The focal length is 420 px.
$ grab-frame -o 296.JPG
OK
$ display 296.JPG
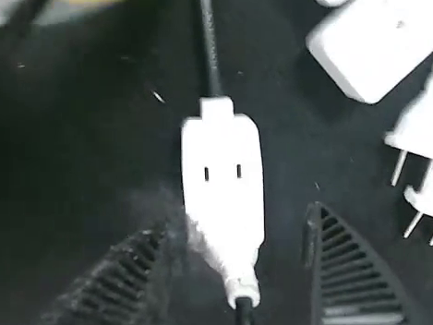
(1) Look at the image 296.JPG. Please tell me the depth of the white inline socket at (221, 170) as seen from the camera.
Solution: 14.8 cm
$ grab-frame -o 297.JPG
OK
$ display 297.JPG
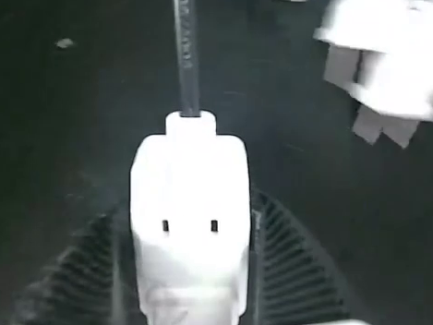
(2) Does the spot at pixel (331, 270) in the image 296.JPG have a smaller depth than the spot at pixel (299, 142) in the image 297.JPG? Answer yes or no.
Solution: yes
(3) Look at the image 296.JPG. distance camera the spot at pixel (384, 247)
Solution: 19.1 cm
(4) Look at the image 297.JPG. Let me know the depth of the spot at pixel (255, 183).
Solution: 17.3 cm
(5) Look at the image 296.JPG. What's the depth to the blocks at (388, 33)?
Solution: 14.2 cm
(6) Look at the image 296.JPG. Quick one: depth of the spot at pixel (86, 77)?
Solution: 15.3 cm
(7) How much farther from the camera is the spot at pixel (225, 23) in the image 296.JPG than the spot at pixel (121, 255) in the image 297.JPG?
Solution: 4.7 cm
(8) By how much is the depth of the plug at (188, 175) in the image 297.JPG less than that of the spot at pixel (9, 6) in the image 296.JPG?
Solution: 3.5 cm
